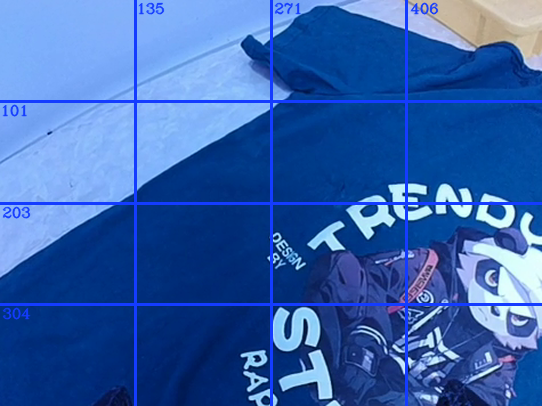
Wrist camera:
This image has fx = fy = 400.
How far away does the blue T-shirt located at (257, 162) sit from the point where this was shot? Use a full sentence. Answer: Relative to the camera, the blue T-shirt located at (257, 162) sits at a depth of 31.2cm.
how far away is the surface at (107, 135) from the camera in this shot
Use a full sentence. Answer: The range from the camera to the surface at (107, 135) is 36.3cm.
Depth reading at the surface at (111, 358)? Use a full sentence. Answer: The distance from the camera to the surface at (111, 358) is 23.4cm.
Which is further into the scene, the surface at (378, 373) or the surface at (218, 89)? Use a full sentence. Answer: Between the surface at (218, 89) and the surface at (378, 373), the one that lies farther from the camera is the surface at (218, 89).
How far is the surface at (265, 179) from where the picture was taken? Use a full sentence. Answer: The distance from the camera to the surface at (265, 179) is 30.1cm.
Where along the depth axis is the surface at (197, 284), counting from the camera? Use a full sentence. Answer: Seen from the camera, the surface at (197, 284) lies at a depth of 25.8cm.
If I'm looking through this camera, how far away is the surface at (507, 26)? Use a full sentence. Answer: Seen from the camera, the surface at (507, 26) lies at a depth of 31.0cm.
